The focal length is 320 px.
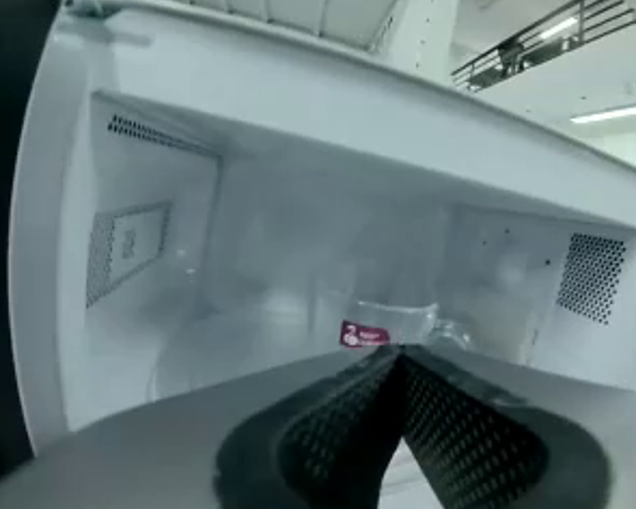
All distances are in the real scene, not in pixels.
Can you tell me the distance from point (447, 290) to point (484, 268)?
2.94 inches

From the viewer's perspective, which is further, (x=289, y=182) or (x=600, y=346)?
(x=289, y=182)

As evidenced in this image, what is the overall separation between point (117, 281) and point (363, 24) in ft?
3.52

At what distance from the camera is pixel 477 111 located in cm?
10.1

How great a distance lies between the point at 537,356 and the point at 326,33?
124.1cm

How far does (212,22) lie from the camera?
0.292 ft

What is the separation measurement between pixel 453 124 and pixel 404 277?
302 millimetres

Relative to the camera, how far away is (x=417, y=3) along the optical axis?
583 mm

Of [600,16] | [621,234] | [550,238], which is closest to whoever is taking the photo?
[621,234]

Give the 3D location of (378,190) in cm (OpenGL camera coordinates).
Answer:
(6.8, 7.2, -36.3)

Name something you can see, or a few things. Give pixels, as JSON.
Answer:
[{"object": "cup", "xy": [404, 324]}]

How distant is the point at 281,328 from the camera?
0.37 meters

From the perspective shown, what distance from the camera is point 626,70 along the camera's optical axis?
2.12 m

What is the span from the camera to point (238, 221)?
36.1 centimetres

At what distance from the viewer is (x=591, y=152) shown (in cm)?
10.8

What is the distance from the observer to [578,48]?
90.07 inches

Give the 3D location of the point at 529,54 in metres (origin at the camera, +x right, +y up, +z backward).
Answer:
(2.952, 2.825, -3.429)

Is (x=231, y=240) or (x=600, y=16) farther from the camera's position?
(x=600, y=16)
